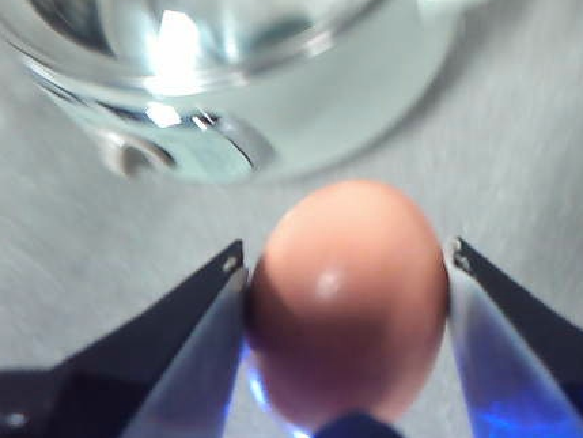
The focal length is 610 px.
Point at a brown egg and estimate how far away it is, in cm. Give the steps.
Position in the image: (347, 299)
Opposite edges: (248, 306), (446, 306)
Apparent size = 446 - 248 = 198 px
True size ≈ 3.9 cm
Distance from the camera = focal length * true size / apparent size = 610 * 3.9 / 198 = 12.0 cm
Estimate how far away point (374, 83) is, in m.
0.292
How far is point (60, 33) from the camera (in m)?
0.274
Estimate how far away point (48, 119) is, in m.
0.409
